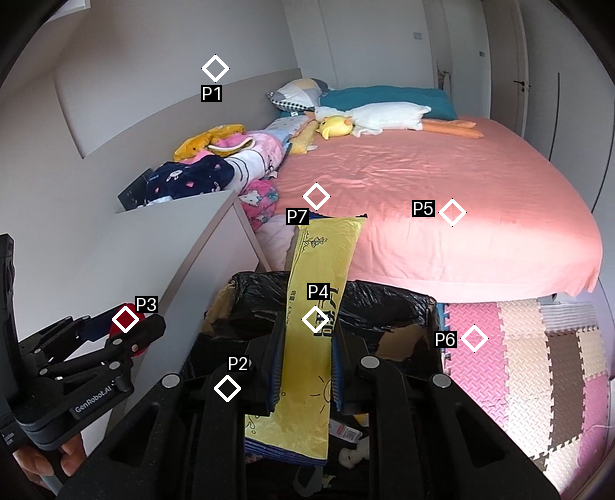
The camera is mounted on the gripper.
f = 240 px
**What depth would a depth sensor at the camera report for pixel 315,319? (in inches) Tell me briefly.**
The z-distance from the camera to pixel 315,319 is 4.2 in.

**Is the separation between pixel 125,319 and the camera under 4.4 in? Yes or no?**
no

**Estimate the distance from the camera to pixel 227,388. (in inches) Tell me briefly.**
Looking through the camera, pixel 227,388 is about 2.4 in away.

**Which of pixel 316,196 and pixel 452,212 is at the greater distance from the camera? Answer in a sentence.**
Between pixel 316,196 and pixel 452,212, the greater distance from the camera belongs to pixel 316,196.

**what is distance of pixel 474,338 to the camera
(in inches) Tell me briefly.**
The scene depth at pixel 474,338 is 30.5 in.

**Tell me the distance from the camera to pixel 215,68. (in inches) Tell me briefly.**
Measured from the camera, pixel 215,68 is 34.1 in away.

